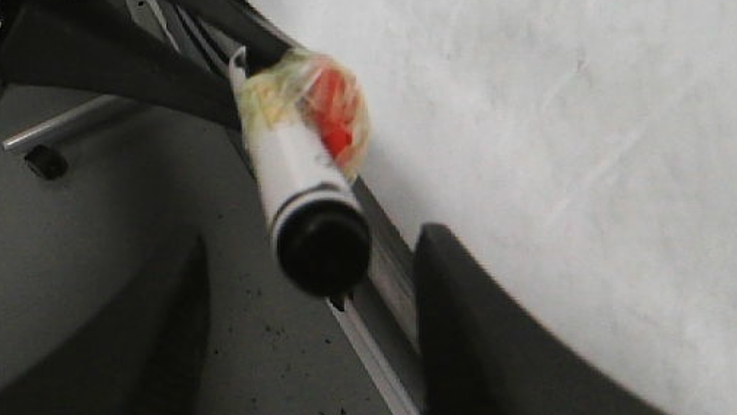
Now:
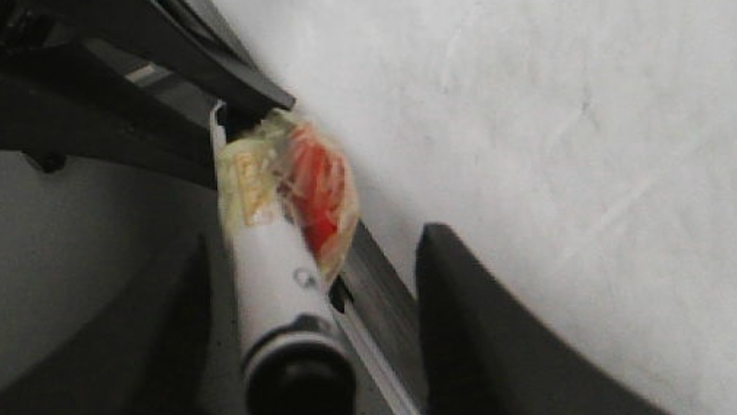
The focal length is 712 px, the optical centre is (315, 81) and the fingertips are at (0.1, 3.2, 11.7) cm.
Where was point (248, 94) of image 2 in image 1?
[266, 37]
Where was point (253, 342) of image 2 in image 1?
[277, 206]
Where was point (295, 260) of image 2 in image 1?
[316, 150]
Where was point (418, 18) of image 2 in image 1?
out of view
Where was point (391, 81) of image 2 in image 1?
[397, 50]
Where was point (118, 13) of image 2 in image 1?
out of view
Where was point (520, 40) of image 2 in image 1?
[519, 5]
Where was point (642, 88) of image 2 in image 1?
[633, 43]
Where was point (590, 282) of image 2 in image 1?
[583, 231]
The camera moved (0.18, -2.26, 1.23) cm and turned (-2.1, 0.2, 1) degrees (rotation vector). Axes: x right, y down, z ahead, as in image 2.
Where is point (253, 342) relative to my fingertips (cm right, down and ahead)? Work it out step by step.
In image 1: (277, 206)
Lens distortion: small
Corrected for the turn = (277, 206) rotated by (2.1, -0.2, -1) degrees = (277, 180)
Shift in y = 180 − 342 = -162 px
Pixels from centre = 180 − 81 = 99 px
Depth = (focal length × move down − pixels from centre × move ahead) / shift = (712 × (-2.26) − 99 × 1.23) / (-162) = (-1609.12 − 121.77) / (-162) = -1730.89 / (-162) = 10.7 cm
Right of the camera = (x − centre x) × depth / focal length = (253 − 315) × 10.7 / 712 = -0.9 cm
Down from the camera = (y − centre y) × depth / focal length = (342 − 81) × 10.7 / 712 = 3.9 cm
From the fingertips = (right, down, depth) − fingertips = (-0.9, 3.9, 10.7) − (0.1, 3.2, 11.7) = (-1.0, 0.7, -1.0) cm
If I closed now, would that point be between the fingertips? yes
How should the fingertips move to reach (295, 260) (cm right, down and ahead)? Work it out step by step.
In image 1: (316, 150)
Lens distortion: small
Corrected for the turn = (316, 150) rotated by (2.1, -0.2, -1) degrees = (314, 124)
Shift in y = 124 − 260 = -136 px
Pixels from centre = 124 − 81 = 43 px
Depth = (focal length × move down − pixels from centre × move ahead) / shift = (712 × (-2.26) − 43 × 1.23) / (-136) = (-1609.12 − 52.89) / (-136) = -1662.01 / (-136) = 12.2 cm
Right of the camera = (x − centre x) × depth / focal length = (295 − 315) × 12.2 / 712 = -0.3 cm
Down from the camera = (y − centre y) × depth / focal length = (260 − 81) × 12.2 / 712 = 3.1 cm
From the fingertips = (right, down, depth) − fingertips = (-0.3, 3.1, 12.2) − (0.1, 3.2, 11.7) = (-0.4, -0.1, 0.5) cm
If I closed now, would that point be between the fingertips? yes
